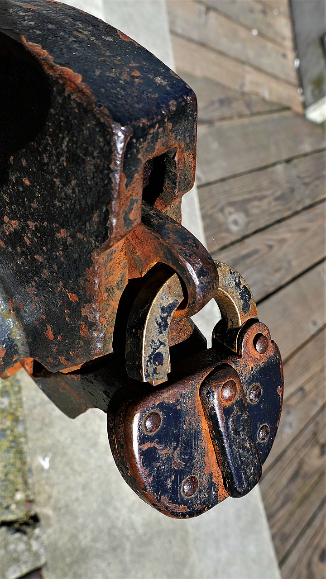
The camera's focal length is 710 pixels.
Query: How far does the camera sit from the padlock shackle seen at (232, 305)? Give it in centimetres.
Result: ~27.2 centimetres
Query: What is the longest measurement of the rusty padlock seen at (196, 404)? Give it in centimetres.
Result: ~9.5 centimetres
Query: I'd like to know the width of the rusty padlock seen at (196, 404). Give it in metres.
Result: ~0.060 metres
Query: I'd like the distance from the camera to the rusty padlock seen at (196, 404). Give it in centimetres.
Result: ~26.2 centimetres
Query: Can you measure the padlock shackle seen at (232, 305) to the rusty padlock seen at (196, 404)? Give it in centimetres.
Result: ~4.0 centimetres
